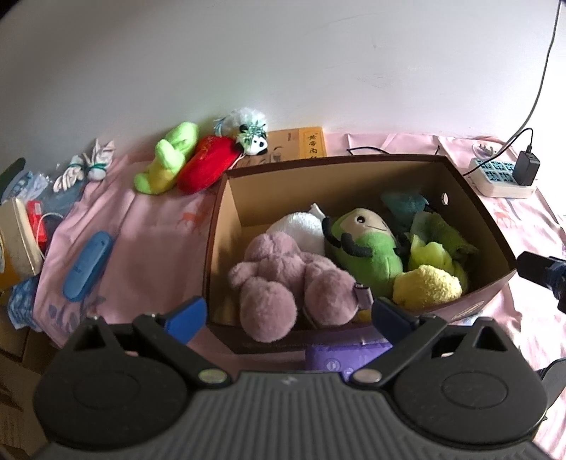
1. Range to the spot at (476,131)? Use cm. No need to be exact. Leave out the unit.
54
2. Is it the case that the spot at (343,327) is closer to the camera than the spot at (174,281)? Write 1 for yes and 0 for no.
1
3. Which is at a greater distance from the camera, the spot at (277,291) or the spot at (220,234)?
spot at (220,234)
